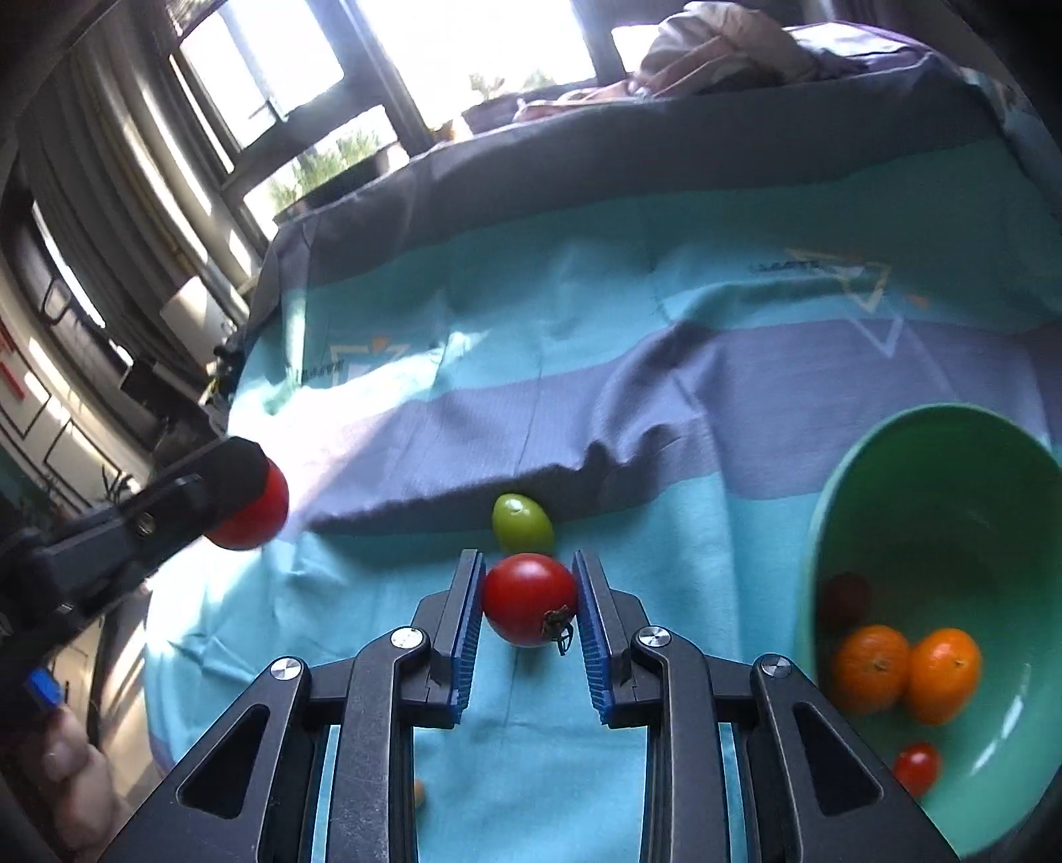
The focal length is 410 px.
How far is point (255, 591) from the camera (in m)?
0.306
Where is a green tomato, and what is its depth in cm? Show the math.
Location: (522, 524)
Endpoints: (492, 523), (551, 524)
Size in the image = √((551 - 492)² + (524 - 523)²) = 59 px
Physical size ≈ 3.6 cm
Depth = focal length · physical size / size in the image = 410 · 3.6 / 59 = 25.0 cm
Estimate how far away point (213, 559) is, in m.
0.344
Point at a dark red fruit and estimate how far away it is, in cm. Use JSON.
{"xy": [845, 601], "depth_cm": 14.6}
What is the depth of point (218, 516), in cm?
7.6
